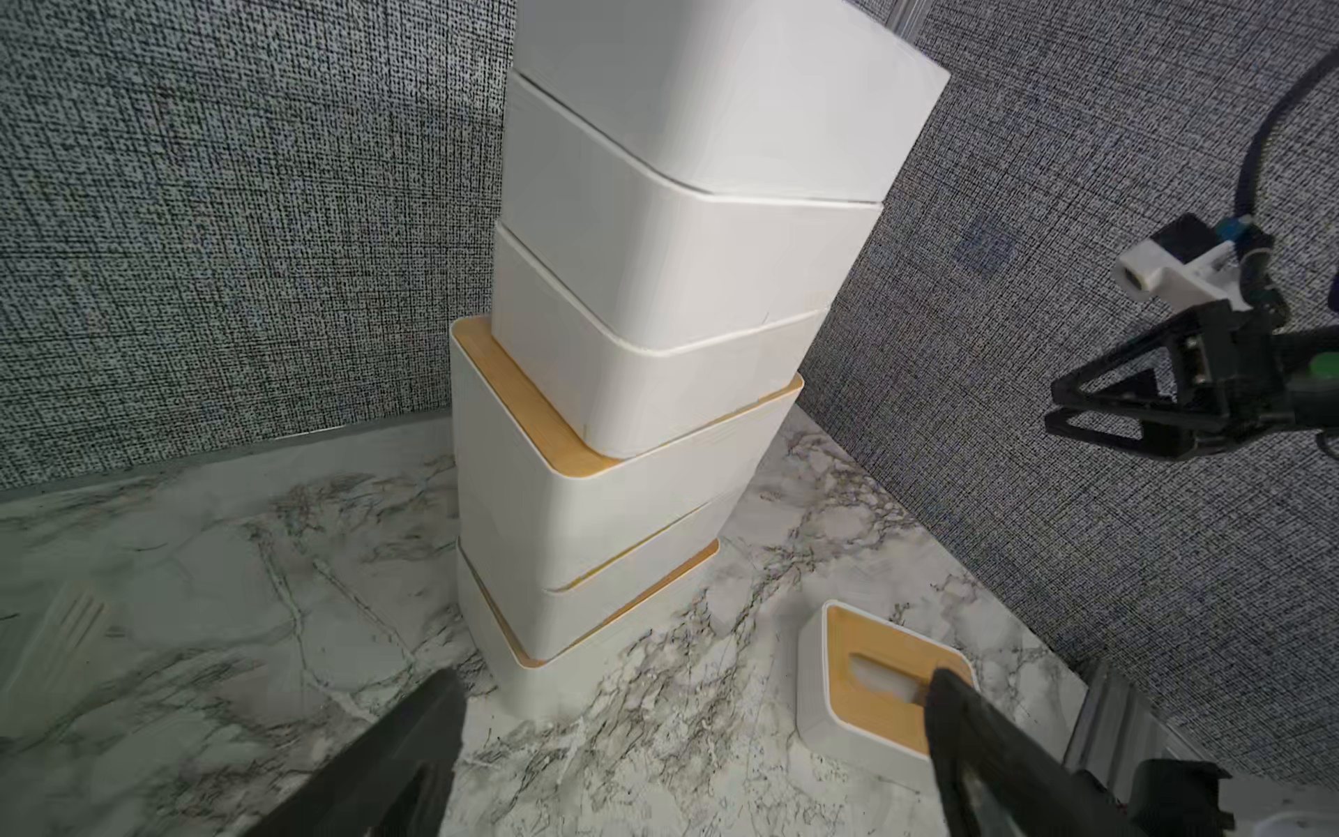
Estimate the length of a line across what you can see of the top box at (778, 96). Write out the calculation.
Physical size ~ 18.1 cm
Edges: (537, 85), (933, 104)
Size in the image = sqrt((933 - 537)**2 + (104 - 85)**2) = 396 px
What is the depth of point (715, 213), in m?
0.167
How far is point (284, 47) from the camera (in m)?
0.352
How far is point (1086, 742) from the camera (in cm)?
53.7
